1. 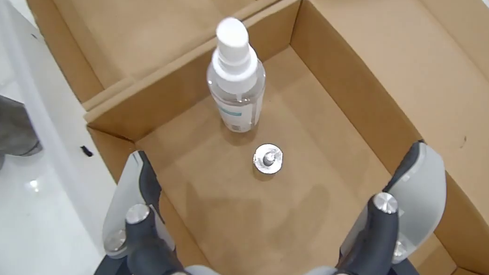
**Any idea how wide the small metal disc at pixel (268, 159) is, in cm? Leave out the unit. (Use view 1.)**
2.5

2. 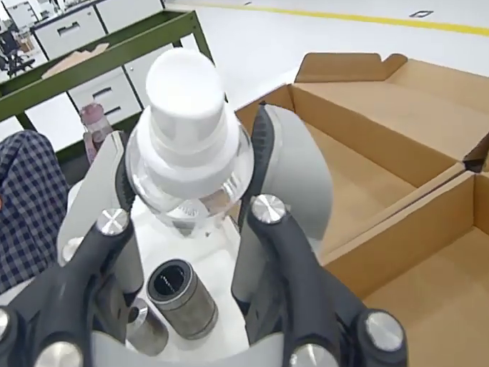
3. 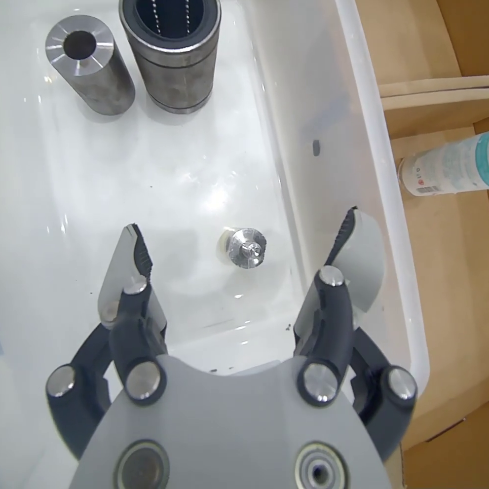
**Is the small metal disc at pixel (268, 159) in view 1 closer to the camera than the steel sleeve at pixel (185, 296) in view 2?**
Yes

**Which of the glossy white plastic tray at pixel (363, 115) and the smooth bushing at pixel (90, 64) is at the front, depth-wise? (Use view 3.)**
glossy white plastic tray

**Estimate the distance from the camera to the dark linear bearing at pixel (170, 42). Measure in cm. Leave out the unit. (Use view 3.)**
11.6

